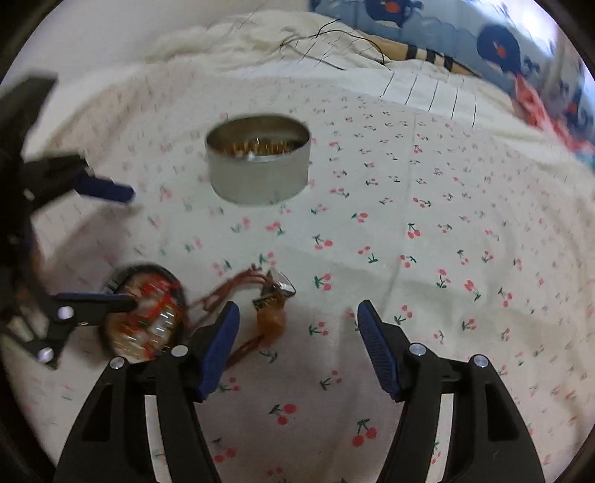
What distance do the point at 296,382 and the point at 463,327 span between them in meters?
0.122

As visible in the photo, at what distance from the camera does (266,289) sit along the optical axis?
0.142 metres

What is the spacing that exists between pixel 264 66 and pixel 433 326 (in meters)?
0.708

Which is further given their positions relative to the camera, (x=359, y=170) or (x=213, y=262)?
(x=359, y=170)

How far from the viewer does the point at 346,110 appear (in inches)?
11.88

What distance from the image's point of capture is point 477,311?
0.126 meters

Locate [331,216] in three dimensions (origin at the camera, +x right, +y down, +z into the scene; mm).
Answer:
(26, -26, 181)

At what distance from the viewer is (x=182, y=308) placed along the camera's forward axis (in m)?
0.135

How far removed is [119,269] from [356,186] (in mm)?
227

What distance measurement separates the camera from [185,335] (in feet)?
0.415

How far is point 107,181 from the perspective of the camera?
0.131 meters

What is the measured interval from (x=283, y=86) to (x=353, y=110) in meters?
0.179

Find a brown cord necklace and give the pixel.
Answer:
(271, 309)

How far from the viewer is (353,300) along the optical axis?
138 millimetres

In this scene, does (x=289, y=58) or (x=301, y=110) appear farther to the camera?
(x=289, y=58)

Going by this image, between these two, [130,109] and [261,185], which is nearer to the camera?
[261,185]

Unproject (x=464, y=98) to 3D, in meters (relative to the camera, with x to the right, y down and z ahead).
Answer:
(0.401, -0.367, 0.351)

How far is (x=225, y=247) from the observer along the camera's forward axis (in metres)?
0.162
